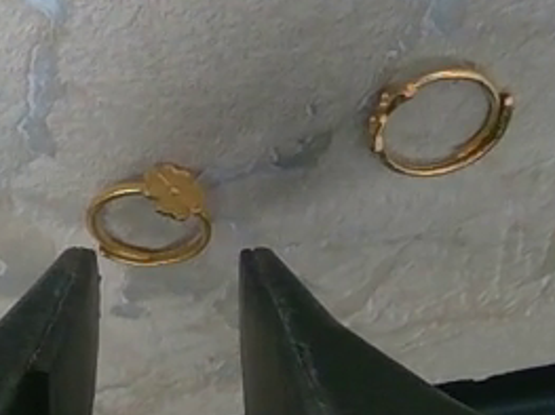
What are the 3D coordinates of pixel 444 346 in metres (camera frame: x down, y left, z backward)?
(0.028, -0.033, -0.190)

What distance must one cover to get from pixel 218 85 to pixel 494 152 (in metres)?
0.048

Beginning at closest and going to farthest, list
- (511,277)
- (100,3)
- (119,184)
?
(100,3) < (119,184) < (511,277)

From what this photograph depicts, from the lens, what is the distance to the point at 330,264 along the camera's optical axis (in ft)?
0.559

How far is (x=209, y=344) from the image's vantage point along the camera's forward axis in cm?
18.3

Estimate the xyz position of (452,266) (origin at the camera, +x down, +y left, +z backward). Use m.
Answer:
(0.011, -0.032, -0.174)

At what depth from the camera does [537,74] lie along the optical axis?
0.145 meters

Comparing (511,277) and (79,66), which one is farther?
(511,277)

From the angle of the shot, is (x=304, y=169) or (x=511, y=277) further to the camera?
(x=511, y=277)

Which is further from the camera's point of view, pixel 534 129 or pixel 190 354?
pixel 190 354

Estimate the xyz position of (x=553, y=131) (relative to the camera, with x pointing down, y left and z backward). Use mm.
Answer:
(-12, -44, -154)

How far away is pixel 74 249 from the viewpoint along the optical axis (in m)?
0.145

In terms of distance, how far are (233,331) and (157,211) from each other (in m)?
0.037

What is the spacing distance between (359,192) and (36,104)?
0.056 meters

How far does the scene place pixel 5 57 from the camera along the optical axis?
0.435 ft

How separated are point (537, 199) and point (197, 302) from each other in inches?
2.51

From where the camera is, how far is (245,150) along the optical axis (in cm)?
15.0

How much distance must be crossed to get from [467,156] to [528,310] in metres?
0.045

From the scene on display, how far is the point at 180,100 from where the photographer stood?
0.464 ft

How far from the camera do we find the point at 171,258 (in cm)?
16.2

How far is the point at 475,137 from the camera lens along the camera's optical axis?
0.498 feet

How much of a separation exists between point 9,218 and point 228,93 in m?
0.045

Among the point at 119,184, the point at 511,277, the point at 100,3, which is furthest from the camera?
the point at 511,277
